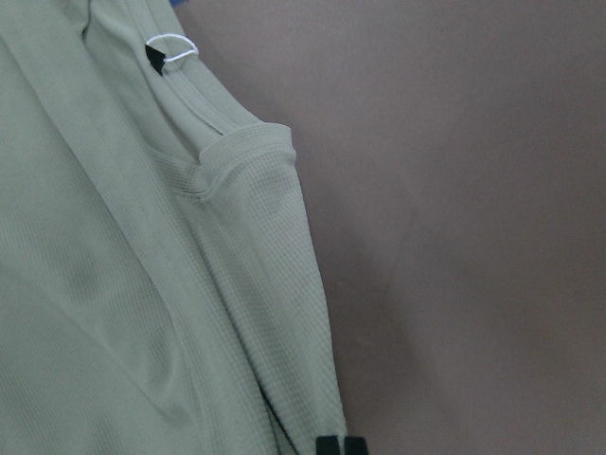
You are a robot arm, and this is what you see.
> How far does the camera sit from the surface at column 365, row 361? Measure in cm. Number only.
23.9
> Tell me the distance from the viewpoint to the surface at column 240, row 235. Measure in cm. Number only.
22.0
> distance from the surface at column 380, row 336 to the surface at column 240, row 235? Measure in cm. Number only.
9.5
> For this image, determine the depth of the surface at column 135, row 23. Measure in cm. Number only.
27.3
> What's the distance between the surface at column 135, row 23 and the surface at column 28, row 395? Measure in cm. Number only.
22.7
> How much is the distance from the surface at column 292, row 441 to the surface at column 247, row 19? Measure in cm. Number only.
24.5
